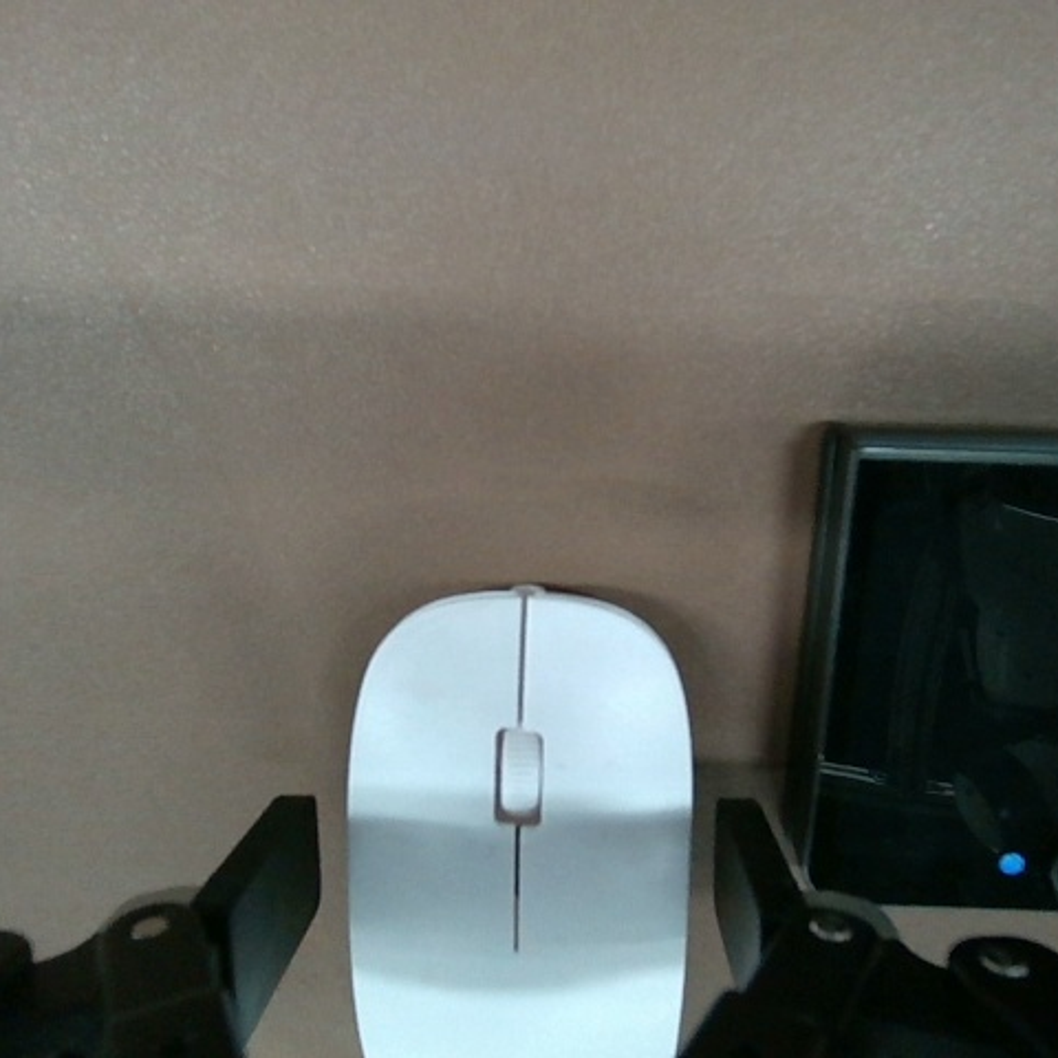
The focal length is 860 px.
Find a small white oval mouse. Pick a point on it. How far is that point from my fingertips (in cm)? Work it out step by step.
Where the fingertips would meet: at (515, 861), depth ≈ 16.4 cm
Small white oval mouse: at (521, 776), depth ≈ 13.2 cm
Forward = object depth − fingertip depth = 13.2 − 16.4 = -3.2 cm
Right of the fingertips ≈ 0.3 cm
Down from the fingertips ≈ -2.5 cm
Straight-line distance = √(forward² + right² + down²) = √((-3.2)² + 0.3² + (-2.5)²) = 4.1 cm
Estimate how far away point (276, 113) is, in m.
0.131
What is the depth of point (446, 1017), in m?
0.144
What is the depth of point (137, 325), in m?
0.139
